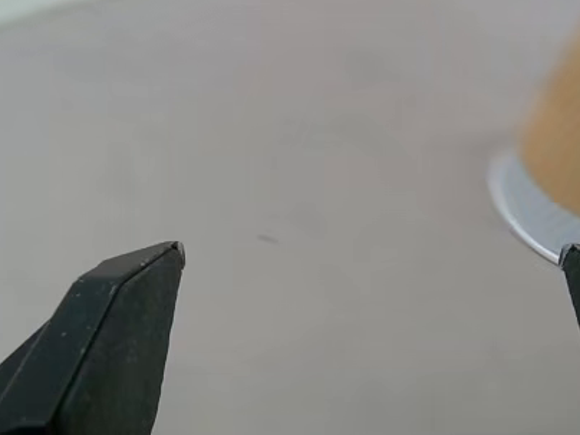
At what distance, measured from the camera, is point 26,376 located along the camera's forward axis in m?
0.06

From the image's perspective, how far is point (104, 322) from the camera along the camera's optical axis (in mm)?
70

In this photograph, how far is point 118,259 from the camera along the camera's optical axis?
89 millimetres

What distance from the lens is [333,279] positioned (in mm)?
169

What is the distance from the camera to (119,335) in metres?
0.07

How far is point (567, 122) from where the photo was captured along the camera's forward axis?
0.17 m

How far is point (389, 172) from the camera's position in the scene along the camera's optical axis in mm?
204

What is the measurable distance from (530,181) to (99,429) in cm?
16.2

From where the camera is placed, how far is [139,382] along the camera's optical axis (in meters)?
0.08

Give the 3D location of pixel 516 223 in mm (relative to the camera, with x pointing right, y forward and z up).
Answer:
(78, 192, -2)

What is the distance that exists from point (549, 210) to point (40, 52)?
0.685 feet

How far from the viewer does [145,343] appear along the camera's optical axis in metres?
0.08

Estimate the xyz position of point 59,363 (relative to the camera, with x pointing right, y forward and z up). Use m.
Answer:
(-0.026, 0.064, -0.016)

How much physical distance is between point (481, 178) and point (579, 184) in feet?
0.14

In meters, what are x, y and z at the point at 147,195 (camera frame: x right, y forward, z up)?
(-0.046, 0.189, 0.007)
